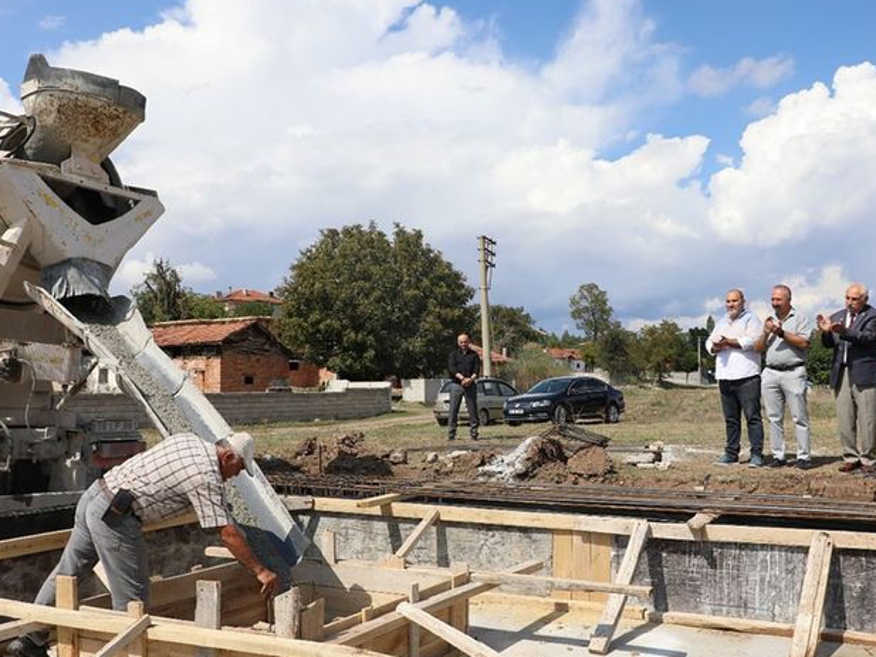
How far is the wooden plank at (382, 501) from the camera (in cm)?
593.8
